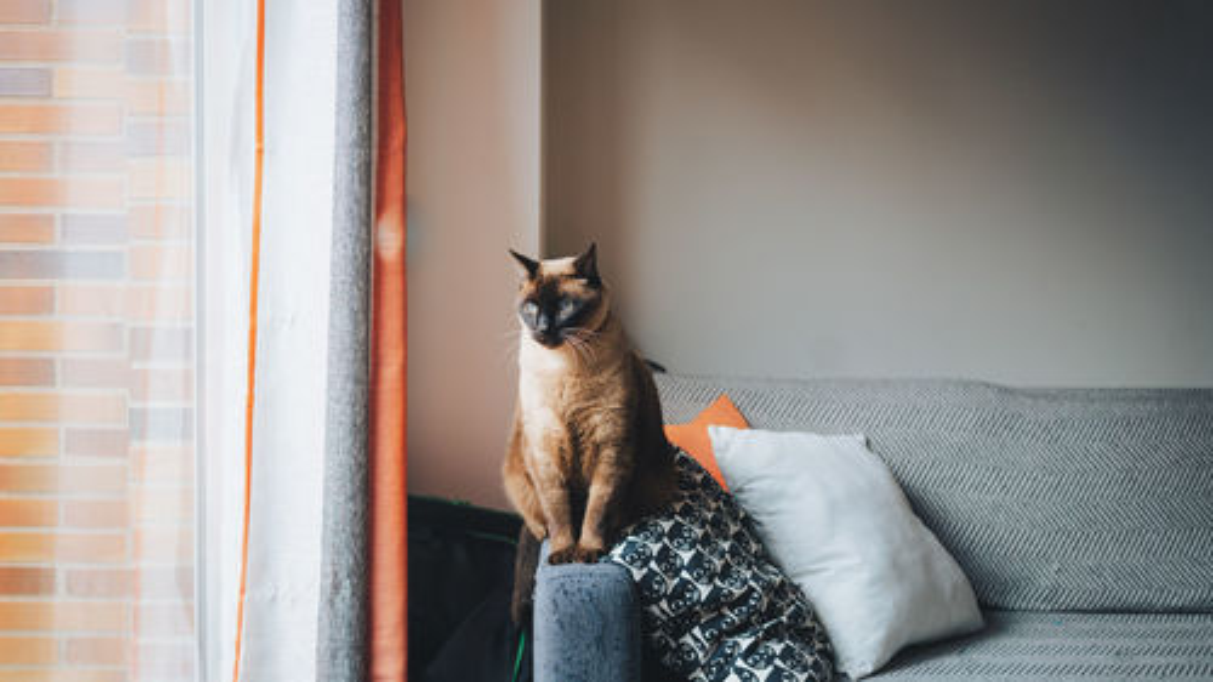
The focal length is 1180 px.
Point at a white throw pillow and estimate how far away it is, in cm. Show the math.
Pixel: (847, 542)
Endpoints: (729, 428), (937, 637)
Size in pixels = sqrt((937 - 729)**2 + (637 - 428)**2) = 295 px
True size ~ 42.0 cm
Distance from the camera = focal length * true size / size in pixels = 1180 * 42.0 / 295 = 168.0 cm
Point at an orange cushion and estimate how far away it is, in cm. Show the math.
Pixel: (702, 438)
Endpoints: (692, 455), (731, 401)
Size in pixels = sqrt((731 - 692)**2 + (455 - 401)**2) = 67 px
True size ~ 10.4 cm
Distance from the camera = focal length * true size / size in pixels = 1180 * 10.4 / 67 = 183.2 cm
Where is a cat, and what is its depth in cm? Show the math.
Pixel: (581, 421)
Endpoints: (571, 260), (585, 561)
Size in pixels = sqrt((585 - 571)**2 + (561 - 260)**2) = 301 px
True size ~ 40.1 cm
Distance from the camera = focal length * true size / size in pixels = 1180 * 40.1 / 301 = 157.2 cm
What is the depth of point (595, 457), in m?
1.575
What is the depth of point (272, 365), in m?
1.397
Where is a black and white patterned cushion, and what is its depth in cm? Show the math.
Pixel: (719, 593)
Endpoints: (656, 515), (792, 680)
Size in pixels = sqrt((792 - 656)**2 + (680 - 515)**2) = 214 px
True size ~ 27.0 cm
Distance from the camera = focal length * true size / size in pixels = 1180 * 27.0 / 214 = 148.9 cm
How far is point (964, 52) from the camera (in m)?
2.280
